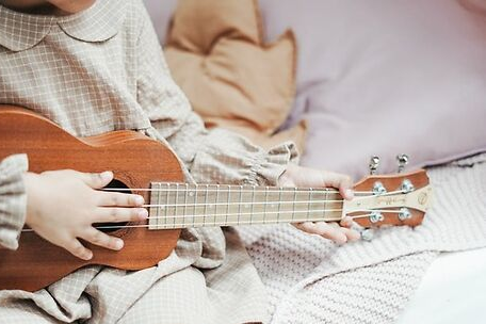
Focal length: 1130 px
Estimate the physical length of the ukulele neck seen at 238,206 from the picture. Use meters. 0.20 m
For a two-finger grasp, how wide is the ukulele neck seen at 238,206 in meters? 0.04 m
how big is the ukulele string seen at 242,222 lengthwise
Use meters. 0.40 m
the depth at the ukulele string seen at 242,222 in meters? 1.21 m
